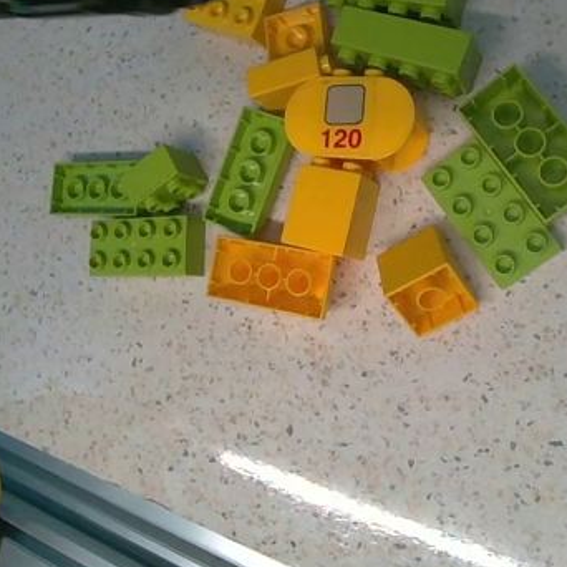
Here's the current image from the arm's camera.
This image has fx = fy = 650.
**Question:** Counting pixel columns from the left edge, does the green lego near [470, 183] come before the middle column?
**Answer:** no

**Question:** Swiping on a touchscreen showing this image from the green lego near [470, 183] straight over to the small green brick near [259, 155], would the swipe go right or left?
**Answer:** left

